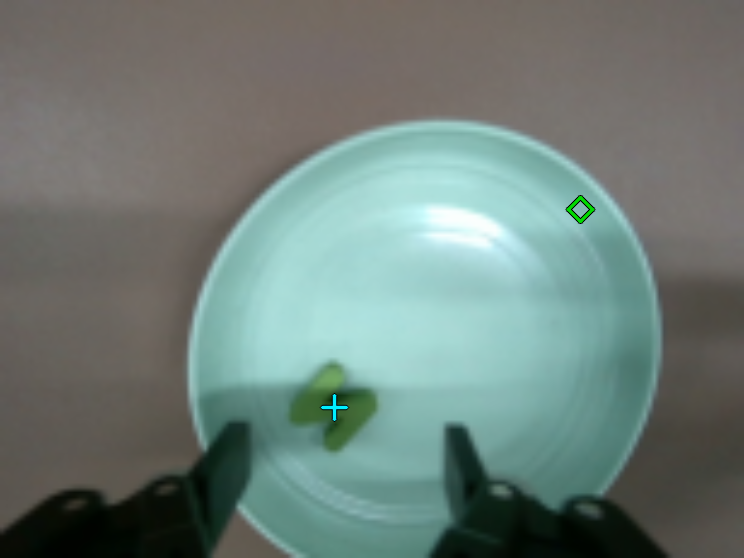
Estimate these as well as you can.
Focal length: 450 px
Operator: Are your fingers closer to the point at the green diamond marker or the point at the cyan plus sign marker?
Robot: the point at the cyan plus sign marker
